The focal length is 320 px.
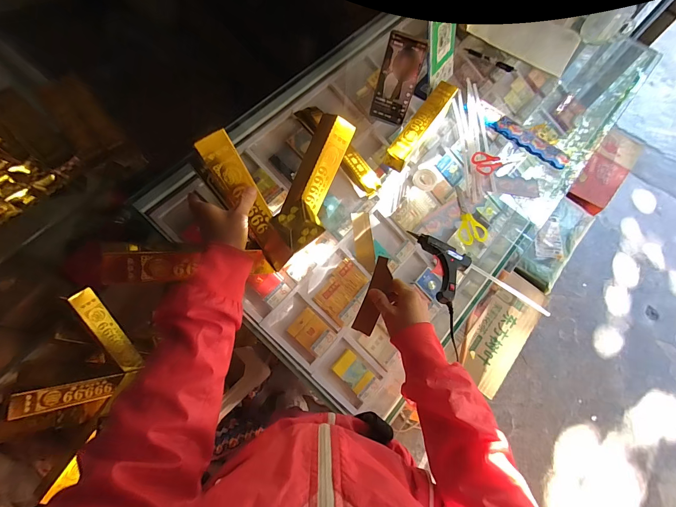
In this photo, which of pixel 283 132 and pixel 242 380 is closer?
pixel 283 132

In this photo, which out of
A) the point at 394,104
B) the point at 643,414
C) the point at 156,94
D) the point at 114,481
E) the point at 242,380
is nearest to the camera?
the point at 114,481

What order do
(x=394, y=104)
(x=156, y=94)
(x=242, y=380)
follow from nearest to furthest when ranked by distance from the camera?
(x=394, y=104) → (x=242, y=380) → (x=156, y=94)

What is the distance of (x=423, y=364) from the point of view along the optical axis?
1.265ft

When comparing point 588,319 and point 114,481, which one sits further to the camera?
point 588,319

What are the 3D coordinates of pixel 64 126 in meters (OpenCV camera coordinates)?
(-0.559, -0.260, 0.650)

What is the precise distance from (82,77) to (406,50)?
6.836 feet

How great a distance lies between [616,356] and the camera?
50.11 inches

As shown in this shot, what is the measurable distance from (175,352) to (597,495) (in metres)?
1.520

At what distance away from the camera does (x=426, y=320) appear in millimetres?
431

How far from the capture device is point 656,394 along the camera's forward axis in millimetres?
1200

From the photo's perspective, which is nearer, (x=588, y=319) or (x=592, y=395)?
(x=592, y=395)

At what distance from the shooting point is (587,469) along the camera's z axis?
1.135 meters

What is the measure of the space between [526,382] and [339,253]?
1059 mm

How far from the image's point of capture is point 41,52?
132.7 cm

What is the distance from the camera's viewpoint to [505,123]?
27.21 inches

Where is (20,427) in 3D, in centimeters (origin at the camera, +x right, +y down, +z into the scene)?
(-66.8, 36.5, 66.8)

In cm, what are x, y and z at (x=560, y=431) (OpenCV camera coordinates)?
(83.4, 66.7, 118.9)

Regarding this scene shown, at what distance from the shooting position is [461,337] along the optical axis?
73.7cm

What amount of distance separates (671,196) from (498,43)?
4.928 feet

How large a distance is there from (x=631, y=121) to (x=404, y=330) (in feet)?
7.718

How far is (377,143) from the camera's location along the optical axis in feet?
2.515

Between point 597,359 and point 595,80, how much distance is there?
1036mm
